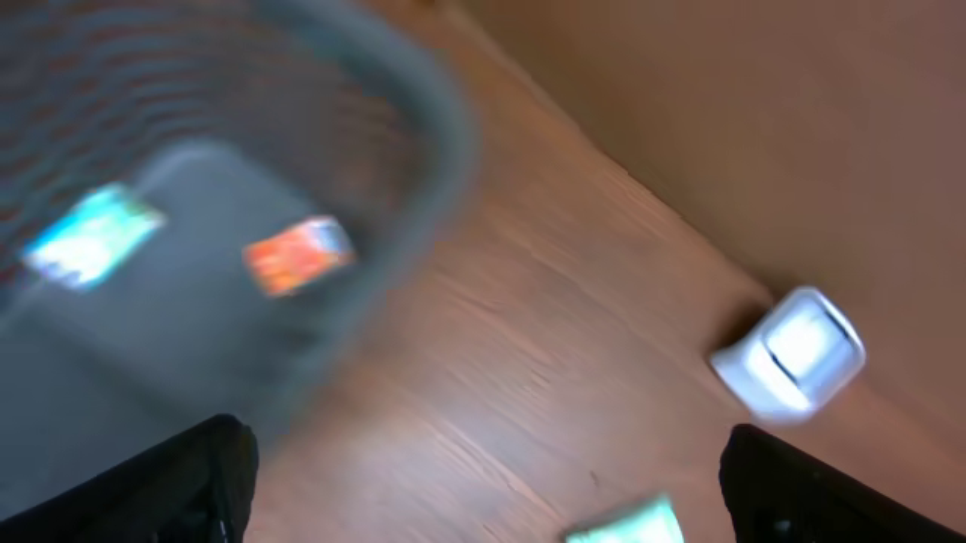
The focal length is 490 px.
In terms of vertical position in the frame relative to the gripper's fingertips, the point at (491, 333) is further up.
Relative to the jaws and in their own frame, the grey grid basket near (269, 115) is 0.170 metres to the left, 0.014 metres up and 0.331 metres forward.
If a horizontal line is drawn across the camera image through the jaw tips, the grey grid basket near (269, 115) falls above it.
